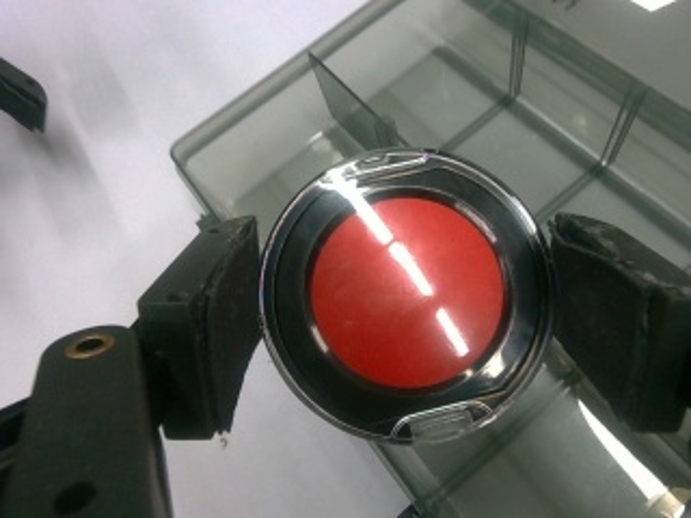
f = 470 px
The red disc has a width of 36 mm.
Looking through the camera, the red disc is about 87 mm away.
